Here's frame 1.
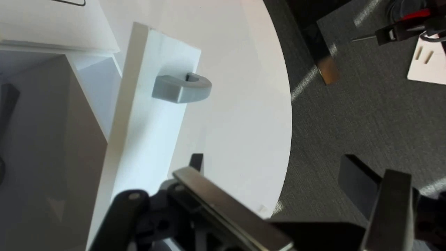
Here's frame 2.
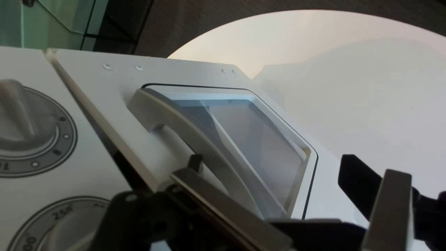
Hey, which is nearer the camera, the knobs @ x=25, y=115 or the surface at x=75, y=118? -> the knobs @ x=25, y=115
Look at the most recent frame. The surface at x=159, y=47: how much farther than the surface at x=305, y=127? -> roughly 1202 millimetres
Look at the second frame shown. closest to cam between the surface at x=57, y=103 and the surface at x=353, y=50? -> the surface at x=57, y=103
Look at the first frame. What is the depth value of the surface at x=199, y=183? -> roughly 107 millimetres
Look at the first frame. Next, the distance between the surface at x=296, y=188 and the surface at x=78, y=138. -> roughly 1192 millimetres
